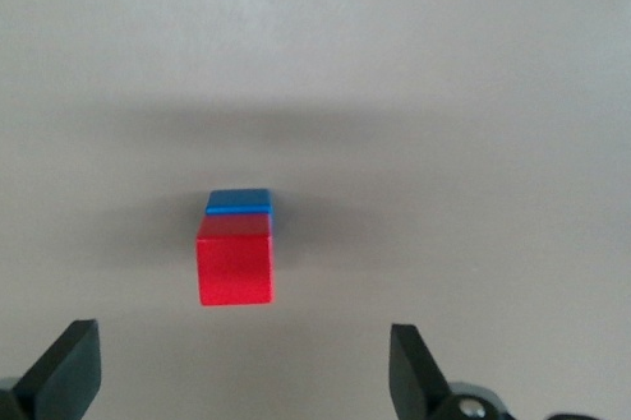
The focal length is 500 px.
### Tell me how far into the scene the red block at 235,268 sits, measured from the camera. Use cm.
About 32.6 cm

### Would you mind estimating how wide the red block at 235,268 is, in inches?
About 1.9 in

